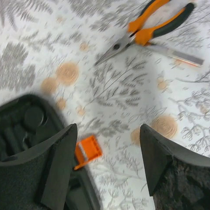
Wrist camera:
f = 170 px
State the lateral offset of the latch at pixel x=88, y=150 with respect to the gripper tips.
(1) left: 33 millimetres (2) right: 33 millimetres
1
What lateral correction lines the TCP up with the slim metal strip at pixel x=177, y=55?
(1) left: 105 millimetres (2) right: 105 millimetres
2
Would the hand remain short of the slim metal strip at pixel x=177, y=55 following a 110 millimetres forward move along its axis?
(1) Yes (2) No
1
